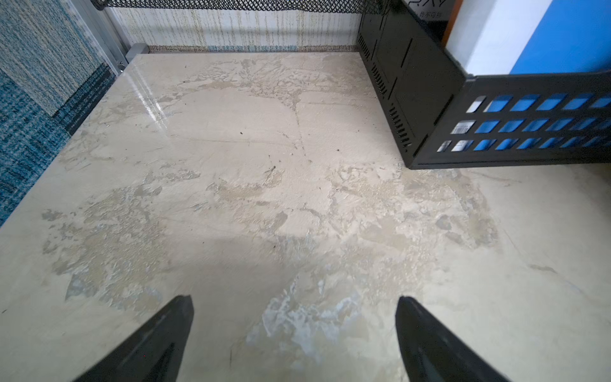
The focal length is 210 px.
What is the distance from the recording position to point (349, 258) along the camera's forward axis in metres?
0.167

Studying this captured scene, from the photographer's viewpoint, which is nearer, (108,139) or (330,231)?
(330,231)

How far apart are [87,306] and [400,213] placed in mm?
249

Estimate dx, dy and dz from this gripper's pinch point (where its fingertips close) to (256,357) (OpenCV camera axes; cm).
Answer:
(-2.5, 5.0, 3.7)

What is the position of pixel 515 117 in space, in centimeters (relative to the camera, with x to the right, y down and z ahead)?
(18.0, -5.1, 17.3)

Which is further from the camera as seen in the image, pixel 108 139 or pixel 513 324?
pixel 108 139

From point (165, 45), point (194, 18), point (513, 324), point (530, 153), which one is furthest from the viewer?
point (165, 45)

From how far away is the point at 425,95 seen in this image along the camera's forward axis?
0.182 meters

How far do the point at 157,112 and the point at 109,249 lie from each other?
0.167 m

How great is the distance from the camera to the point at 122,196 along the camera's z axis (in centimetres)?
20.0

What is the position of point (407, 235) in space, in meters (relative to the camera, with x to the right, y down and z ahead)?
(0.093, 0.039, 0.177)

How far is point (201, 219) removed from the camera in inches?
7.29

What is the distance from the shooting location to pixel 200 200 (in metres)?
0.196

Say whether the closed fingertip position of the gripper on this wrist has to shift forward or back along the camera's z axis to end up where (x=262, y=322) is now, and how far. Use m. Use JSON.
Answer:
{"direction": "forward", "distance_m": 0.048}

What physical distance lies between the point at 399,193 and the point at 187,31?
402 mm

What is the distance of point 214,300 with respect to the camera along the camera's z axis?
151 millimetres

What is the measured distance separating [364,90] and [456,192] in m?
0.166

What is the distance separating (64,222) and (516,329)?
1.169 feet

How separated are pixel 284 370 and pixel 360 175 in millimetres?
157

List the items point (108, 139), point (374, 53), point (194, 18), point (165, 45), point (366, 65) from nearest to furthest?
point (108, 139) < point (374, 53) < point (366, 65) < point (194, 18) < point (165, 45)

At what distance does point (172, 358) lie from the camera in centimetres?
8.1

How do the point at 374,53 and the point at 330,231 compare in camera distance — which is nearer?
the point at 330,231

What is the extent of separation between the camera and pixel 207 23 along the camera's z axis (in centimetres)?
34.7

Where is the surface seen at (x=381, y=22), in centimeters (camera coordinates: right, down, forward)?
(10.3, -18.5, 25.7)

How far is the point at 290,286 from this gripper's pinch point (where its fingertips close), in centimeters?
6.3

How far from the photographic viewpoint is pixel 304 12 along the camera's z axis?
339 mm

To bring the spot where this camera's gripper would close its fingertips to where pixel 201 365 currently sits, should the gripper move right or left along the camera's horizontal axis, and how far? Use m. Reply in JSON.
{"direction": "left", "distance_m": 0.058}
